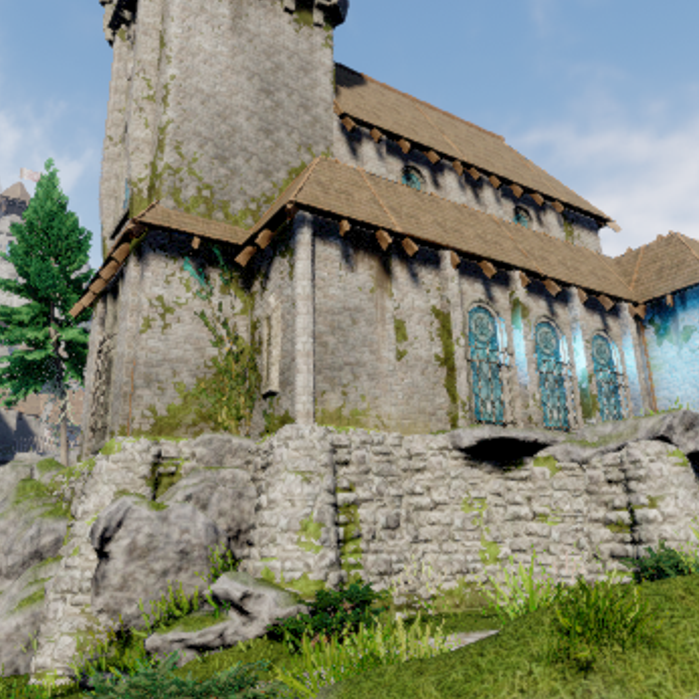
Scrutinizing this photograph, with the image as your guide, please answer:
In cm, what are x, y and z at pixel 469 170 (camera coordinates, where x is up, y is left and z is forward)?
(734, -497, 2601)

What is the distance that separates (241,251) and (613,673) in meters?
16.2

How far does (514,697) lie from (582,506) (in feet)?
38.3

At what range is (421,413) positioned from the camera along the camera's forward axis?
58.2 ft

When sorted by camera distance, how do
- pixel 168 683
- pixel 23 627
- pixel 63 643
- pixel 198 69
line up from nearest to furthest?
pixel 168 683
pixel 63 643
pixel 23 627
pixel 198 69

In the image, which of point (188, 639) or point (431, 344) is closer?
point (188, 639)

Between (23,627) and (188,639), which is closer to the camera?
(188,639)

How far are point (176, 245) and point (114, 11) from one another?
41.4ft

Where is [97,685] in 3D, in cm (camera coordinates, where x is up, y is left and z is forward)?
(-352, 261, 707)

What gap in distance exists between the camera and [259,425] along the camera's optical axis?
17.5 meters

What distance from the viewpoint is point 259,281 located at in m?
18.8

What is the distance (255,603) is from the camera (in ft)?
39.6

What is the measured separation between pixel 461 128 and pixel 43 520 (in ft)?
78.1

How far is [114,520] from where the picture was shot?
13.8 meters

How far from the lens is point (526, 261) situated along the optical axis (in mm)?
21746

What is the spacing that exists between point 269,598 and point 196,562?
2444 mm

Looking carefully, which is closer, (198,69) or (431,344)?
(431,344)

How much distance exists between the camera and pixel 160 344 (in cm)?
1750

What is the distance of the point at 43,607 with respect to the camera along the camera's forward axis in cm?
1503

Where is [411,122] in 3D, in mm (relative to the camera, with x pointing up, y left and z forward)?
(9408, -2606, 26394)

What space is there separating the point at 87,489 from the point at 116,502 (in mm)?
1852

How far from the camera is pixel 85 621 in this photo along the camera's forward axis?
1362cm

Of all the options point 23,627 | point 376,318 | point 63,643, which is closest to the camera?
point 63,643
